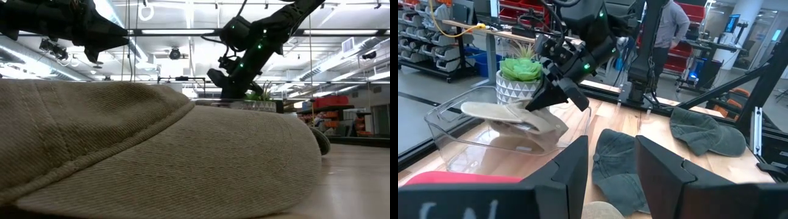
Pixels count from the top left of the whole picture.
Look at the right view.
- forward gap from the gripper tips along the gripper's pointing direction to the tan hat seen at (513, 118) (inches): 8
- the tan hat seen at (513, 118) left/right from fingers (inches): left: 6
